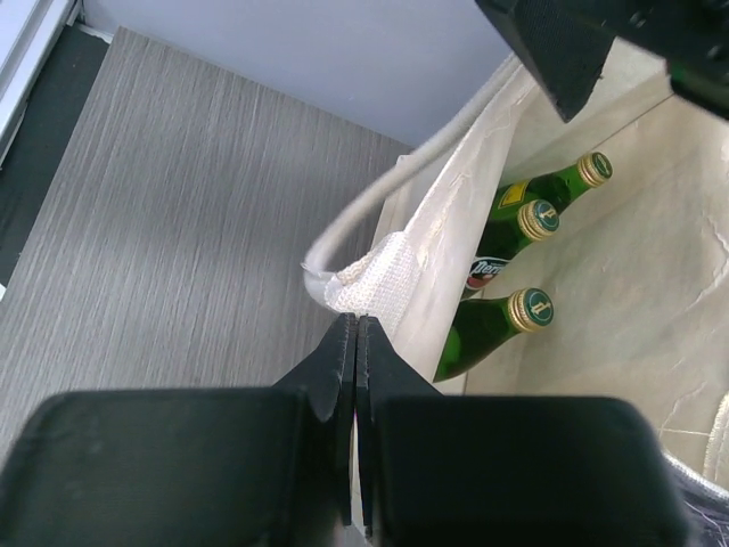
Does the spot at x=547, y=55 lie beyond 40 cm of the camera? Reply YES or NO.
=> NO
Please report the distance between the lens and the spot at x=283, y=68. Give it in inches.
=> roughly 18.2 in
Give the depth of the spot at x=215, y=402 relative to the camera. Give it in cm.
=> roughly 3.4 cm
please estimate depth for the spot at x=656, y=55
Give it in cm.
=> roughly 10.1 cm
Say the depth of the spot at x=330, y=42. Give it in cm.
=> roughly 43.4 cm
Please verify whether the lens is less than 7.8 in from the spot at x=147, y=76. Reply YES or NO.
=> NO
